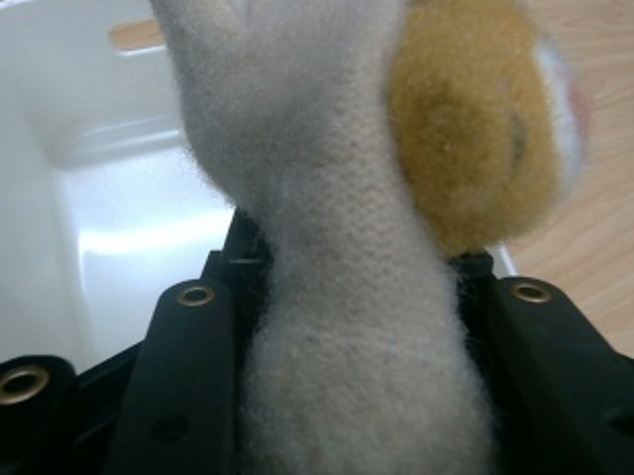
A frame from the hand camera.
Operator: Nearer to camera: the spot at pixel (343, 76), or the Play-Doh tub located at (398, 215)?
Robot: No Play-Doh tub visible
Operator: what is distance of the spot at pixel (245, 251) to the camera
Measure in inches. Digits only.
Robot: 3.6
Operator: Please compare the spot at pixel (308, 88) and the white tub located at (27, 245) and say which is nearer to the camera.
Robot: spot at pixel (308, 88)
